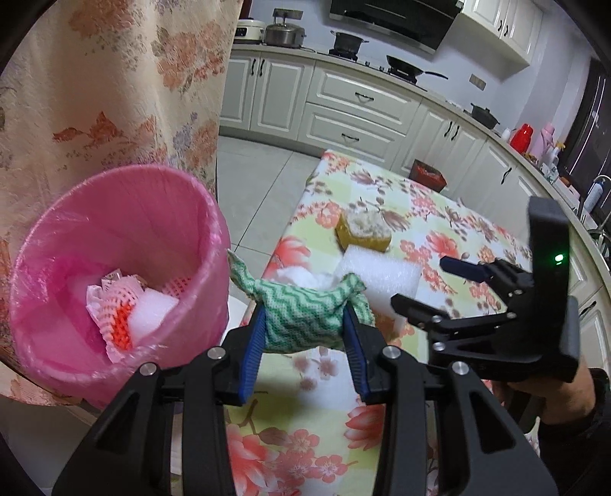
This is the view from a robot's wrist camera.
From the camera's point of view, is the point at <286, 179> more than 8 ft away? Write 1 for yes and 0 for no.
0
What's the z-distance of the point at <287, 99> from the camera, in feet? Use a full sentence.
The depth of the point at <287, 99> is 4.6 ft.
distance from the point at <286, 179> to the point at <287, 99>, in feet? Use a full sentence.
Between the point at <286, 179> and the point at <287, 99>, the distance is 2.0 ft.
